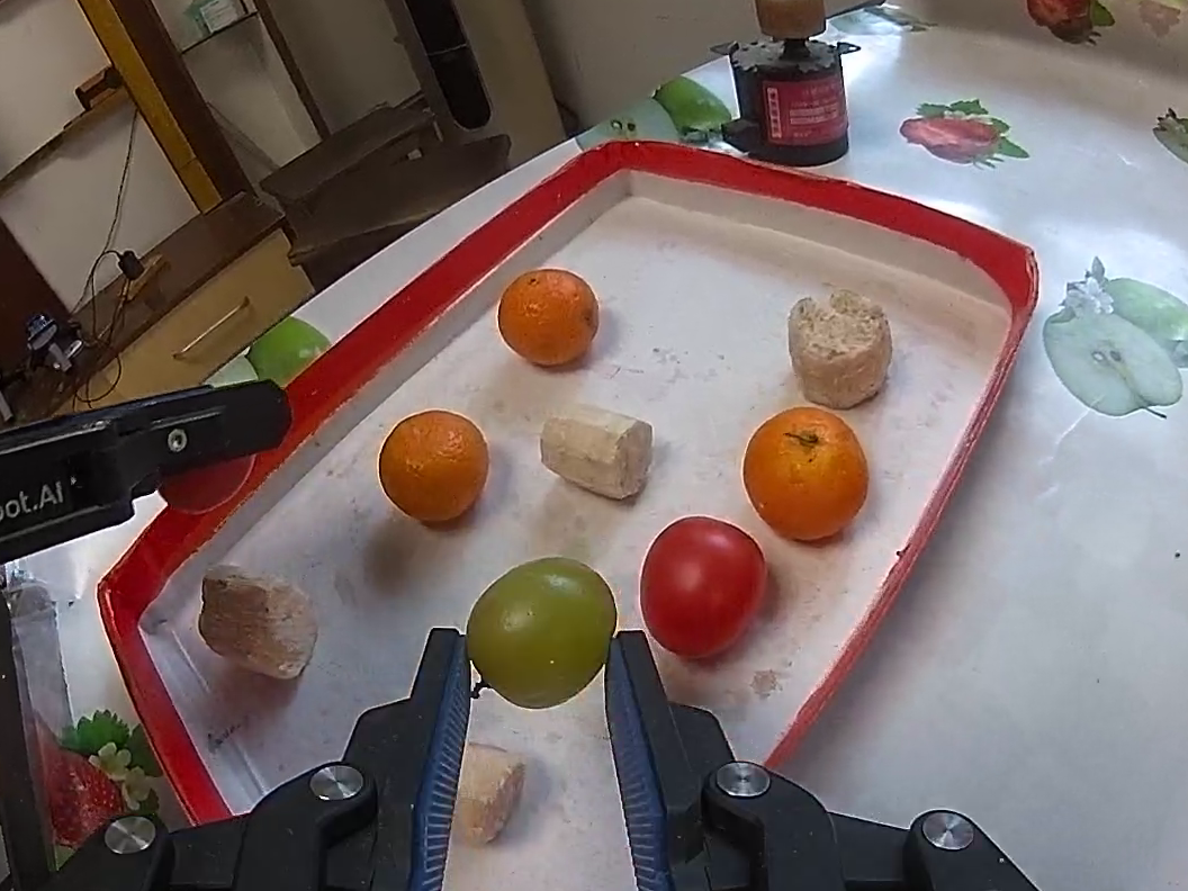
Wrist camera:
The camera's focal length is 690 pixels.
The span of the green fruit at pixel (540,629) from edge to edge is twenty-nine millimetres.
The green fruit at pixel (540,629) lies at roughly one hundred fifteen millimetres from the camera.
